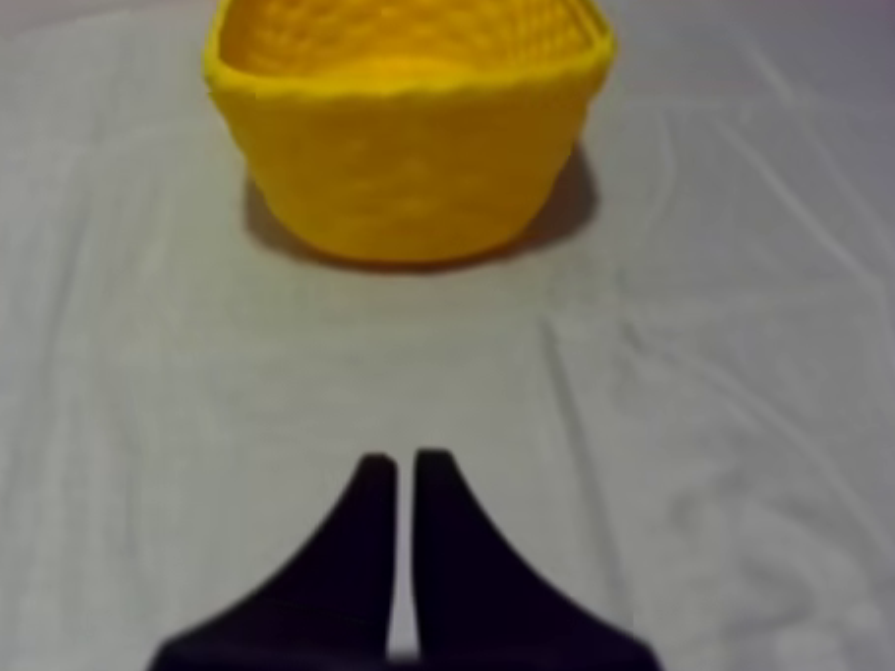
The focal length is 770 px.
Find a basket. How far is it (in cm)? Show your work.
Position in the image: (412, 154)
Edge pixels: (223, 116), (585, 116)
Span in pixels = 585 - 223 = 362 px
Actual span ≈ 15.2 cm
Distance from the camera = focal length * actual span / span in pixels = 770 * 15.2 / 362 = 32.3 cm
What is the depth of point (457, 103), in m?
0.283
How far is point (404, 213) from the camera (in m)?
0.330
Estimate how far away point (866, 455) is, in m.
0.294
